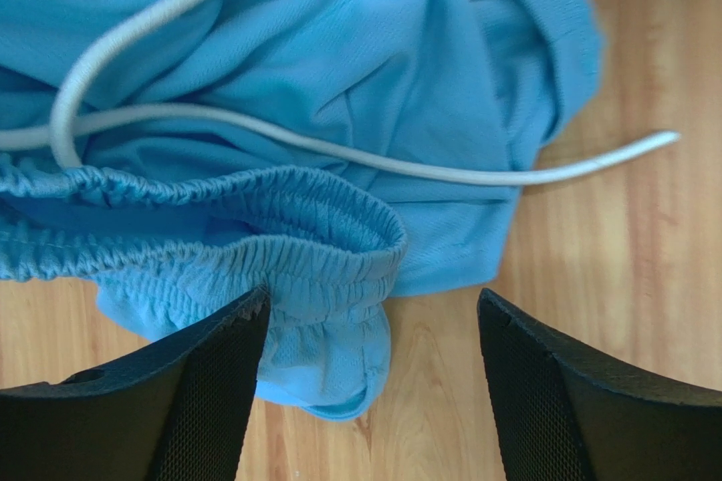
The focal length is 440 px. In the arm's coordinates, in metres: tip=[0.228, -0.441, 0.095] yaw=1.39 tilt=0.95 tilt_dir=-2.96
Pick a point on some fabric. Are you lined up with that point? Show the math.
Fabric: pixel (200, 211)
Where the gripper would land if lowered straight down: (439, 282)
Error right in the image ≈ -0.060 m
Error up in the image ≈ 0.030 m
Image right, in the arm's axes = (cos(yaw), sin(yaw)) = (cos(1.39), sin(1.39)) = (0.180, 0.984)
Image up, in the arm's axes = (-sin(yaw), cos(yaw)) = (-0.984, 0.180)
Move = error right · image right + error up · image up = -0.060 · (0.180, 0.984) + 0.030 · (-0.984, 0.180) = (-0.040, -0.054) m
Goal = tip + move = (0.228, -0.441) + (-0.040, -0.054) = (0.188, -0.495) m
Distance to move = √((-0.040)² + (-0.054)²) = 0.067 m
Lined up (within 0.02 m)? 0.067 ≥ 0.02, so no
